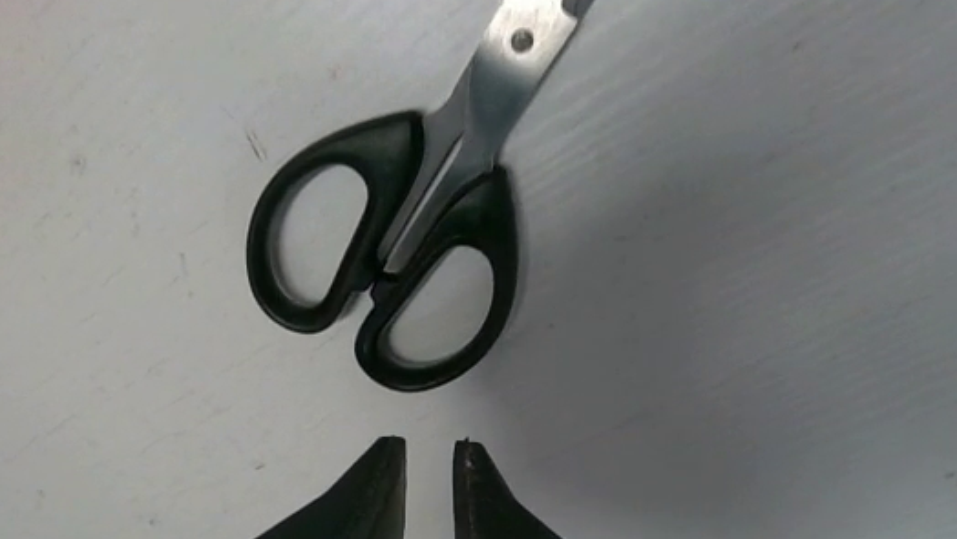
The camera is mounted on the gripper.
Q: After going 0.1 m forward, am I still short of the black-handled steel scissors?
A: Nope.
